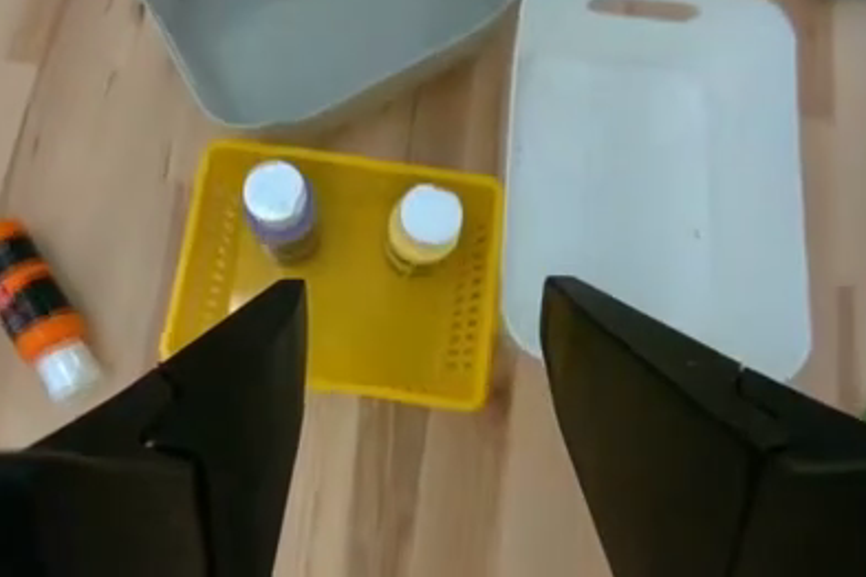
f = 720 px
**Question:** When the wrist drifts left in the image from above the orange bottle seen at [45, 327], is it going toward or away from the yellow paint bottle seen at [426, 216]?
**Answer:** Away from

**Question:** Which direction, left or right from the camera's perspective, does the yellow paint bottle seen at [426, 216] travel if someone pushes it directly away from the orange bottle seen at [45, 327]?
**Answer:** Right

